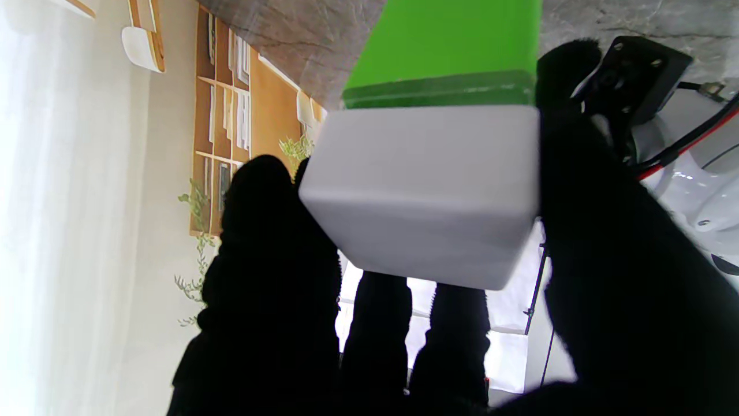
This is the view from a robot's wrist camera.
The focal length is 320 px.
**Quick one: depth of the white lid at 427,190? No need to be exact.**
About 7 centimeters

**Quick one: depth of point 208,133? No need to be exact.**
About 46 centimeters

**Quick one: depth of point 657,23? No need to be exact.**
About 32 centimeters

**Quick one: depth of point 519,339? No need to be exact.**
About 170 centimeters

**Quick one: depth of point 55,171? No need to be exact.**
About 29 centimeters

